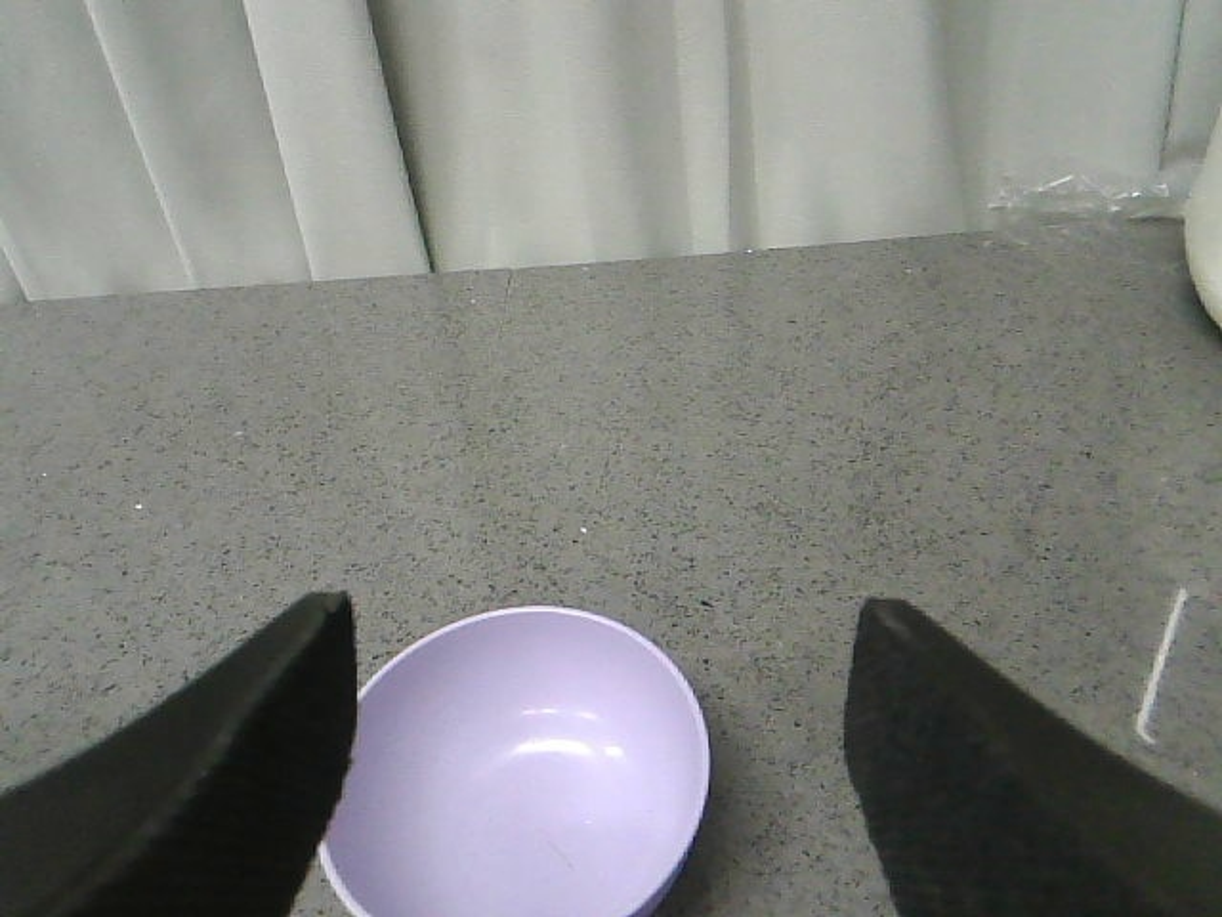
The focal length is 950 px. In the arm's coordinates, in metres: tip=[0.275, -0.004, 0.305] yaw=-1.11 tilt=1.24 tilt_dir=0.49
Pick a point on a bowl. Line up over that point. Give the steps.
Bowl: at (527, 782)
Where the gripper would land: below the picture
Error right in the picture ≈ -0.041 m
Error up in the picture ≈ 0.119 m
Picture right, in the arm's axes = (cos(yaw), sin(yaw)) = (cos(-1.11), sin(-1.11)) = (0.445, -0.896)
Picture up, in the arm's axes = (-sin(yaw), cos(yaw)) = (0.896, 0.445)
Move = error right × picture right + error up × picture up = -0.041 × (0.445, -0.896) + 0.119 × (0.896, 0.445) = (0.088, 0.090) m
Goal = tip + move = (0.275, -0.004) + (0.088, 0.090) = (0.363, 0.086) m
Distance to move = √(0.088² + 0.090²) = 0.126 m
Lined up to begin with (within 0.02 m)? 0.126 ≥ 0.02, so no
